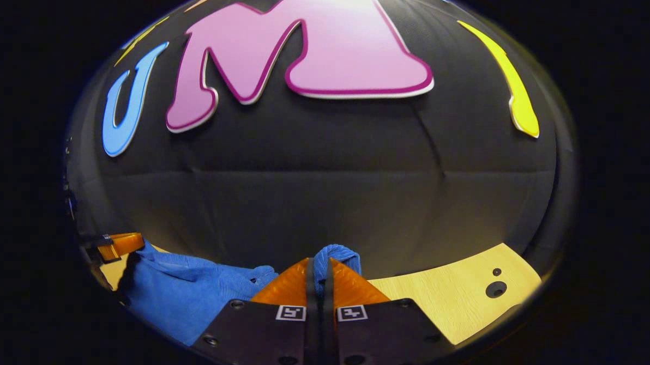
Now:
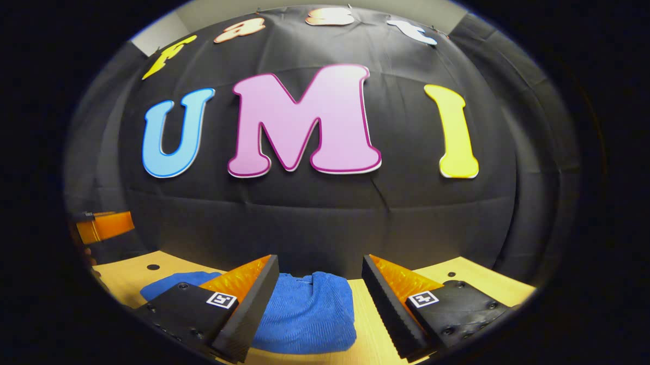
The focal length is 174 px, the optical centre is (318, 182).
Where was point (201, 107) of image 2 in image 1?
[151, 63]
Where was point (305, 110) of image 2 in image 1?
[277, 16]
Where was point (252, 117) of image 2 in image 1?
[198, 46]
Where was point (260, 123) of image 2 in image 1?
[207, 49]
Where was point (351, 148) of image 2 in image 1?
[370, 58]
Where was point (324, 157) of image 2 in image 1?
[313, 70]
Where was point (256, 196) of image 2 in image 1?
[202, 156]
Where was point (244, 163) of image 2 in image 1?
[183, 108]
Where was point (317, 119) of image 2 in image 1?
[297, 21]
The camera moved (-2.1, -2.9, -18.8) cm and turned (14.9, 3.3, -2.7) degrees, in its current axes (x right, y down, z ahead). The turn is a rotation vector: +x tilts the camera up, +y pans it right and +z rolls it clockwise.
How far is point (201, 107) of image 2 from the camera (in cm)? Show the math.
In image 1: (151, 63)
Lens distortion: too large to triangulate
Depth ~ 36.8 cm
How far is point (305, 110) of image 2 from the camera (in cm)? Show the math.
In image 1: (277, 16)
Lens distortion: too large to triangulate
Depth ~ 35.5 cm
